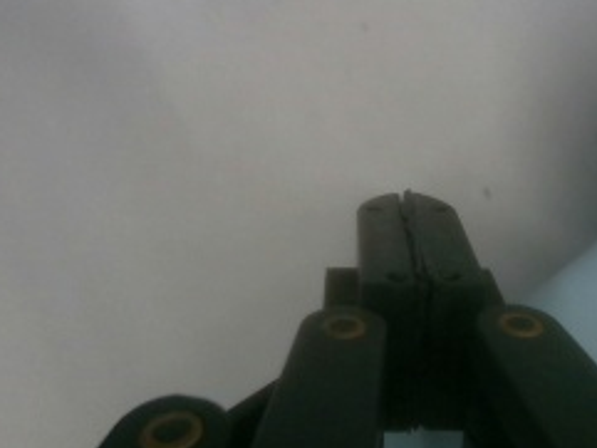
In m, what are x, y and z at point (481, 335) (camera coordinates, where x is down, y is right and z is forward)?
(0.014, 0.022, 0.064)

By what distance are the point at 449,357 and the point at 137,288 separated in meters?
0.09

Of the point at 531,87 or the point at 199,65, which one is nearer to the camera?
the point at 531,87

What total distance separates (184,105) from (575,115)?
0.318 ft

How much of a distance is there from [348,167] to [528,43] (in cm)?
5.3

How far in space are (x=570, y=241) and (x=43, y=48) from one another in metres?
0.15

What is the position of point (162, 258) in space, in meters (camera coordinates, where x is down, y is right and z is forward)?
(0.008, -0.033, 0.138)

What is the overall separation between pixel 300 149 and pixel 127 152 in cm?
4.6

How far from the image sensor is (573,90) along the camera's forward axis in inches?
4.70

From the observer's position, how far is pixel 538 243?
0.384 feet

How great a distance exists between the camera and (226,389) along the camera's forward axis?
129 millimetres

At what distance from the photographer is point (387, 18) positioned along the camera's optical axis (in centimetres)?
13.3

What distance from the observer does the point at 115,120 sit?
147 mm

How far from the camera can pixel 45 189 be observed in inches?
5.85

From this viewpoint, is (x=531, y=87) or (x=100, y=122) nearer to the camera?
(x=531, y=87)

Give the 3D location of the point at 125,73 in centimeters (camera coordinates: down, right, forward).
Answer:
(-4.1, -4.6, 14.8)

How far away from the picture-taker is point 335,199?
129 mm

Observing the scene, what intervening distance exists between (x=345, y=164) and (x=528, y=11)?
59 mm

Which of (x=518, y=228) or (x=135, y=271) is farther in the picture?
(x=135, y=271)

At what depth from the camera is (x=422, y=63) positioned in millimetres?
129

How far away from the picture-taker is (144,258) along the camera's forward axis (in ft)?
0.46
